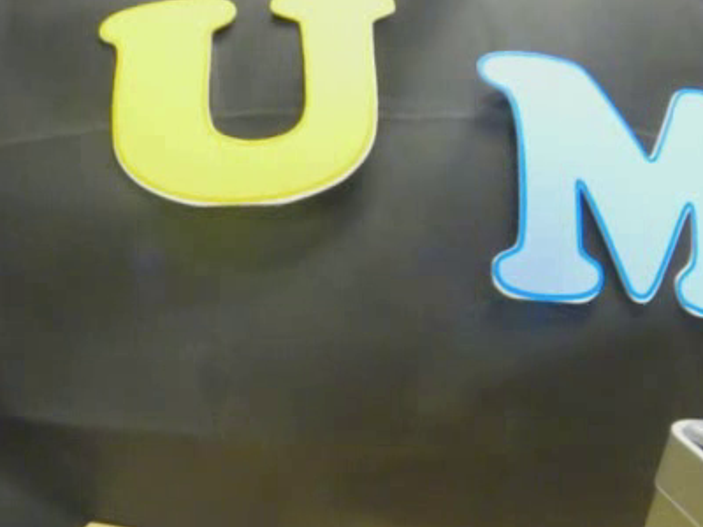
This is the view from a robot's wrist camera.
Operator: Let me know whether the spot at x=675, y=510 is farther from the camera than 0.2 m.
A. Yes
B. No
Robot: A.
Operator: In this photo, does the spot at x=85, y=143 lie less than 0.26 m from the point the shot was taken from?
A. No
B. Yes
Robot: A.
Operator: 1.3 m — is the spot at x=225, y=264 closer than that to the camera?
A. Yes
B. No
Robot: A.
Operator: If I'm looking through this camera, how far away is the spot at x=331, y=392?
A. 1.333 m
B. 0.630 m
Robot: B.
